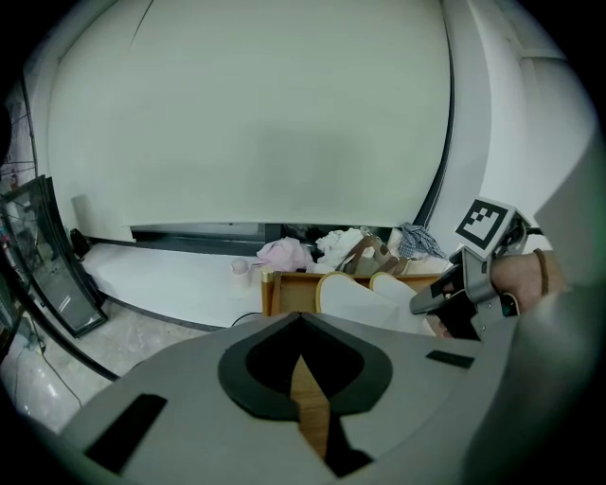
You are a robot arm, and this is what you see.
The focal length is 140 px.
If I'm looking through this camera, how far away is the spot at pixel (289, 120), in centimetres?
approx. 42.5 cm
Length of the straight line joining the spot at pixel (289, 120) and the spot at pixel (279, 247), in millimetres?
approx. 518 mm
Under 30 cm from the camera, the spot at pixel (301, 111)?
no
